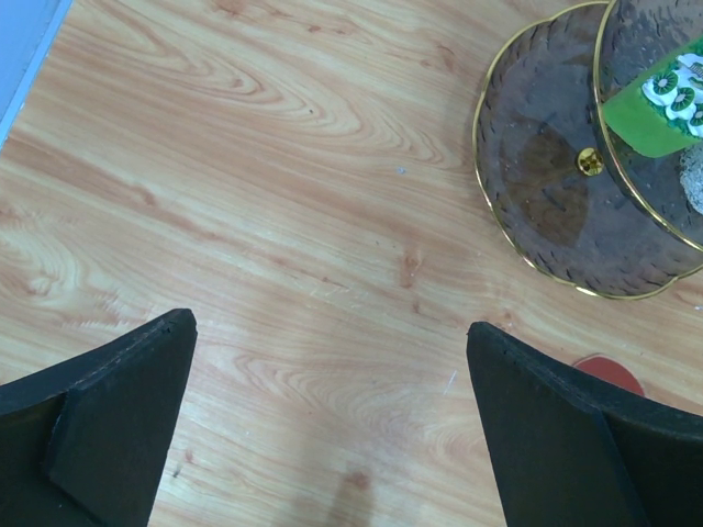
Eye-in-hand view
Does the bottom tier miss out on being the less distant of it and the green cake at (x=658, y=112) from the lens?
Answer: Yes.
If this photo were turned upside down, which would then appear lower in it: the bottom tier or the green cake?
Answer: The green cake.
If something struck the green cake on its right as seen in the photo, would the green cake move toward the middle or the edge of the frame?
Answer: The middle.
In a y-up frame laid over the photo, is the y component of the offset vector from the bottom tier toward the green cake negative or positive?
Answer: Positive.
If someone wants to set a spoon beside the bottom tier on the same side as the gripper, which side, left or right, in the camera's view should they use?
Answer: Left.
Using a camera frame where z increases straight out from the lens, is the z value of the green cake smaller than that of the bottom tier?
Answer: Yes.
